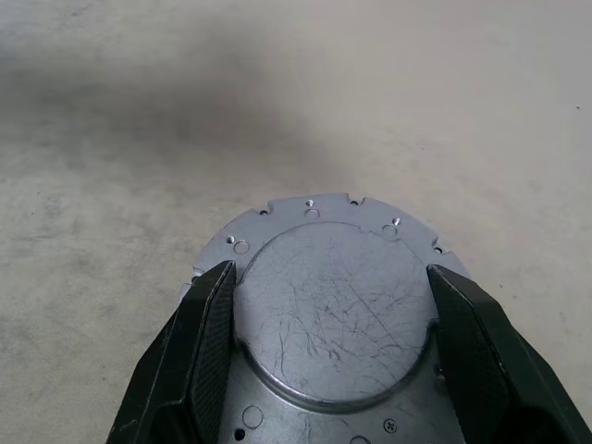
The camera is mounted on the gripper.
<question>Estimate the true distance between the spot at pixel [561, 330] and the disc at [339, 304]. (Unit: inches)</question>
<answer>approx. 3.9 in</answer>
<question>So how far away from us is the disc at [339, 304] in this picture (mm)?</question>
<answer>approx. 97 mm</answer>
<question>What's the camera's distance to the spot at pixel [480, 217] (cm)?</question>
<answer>approx. 16.2 cm</answer>
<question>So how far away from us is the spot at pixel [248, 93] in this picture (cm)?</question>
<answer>approx. 20.5 cm</answer>
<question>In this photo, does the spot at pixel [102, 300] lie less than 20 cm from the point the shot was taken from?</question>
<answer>yes</answer>
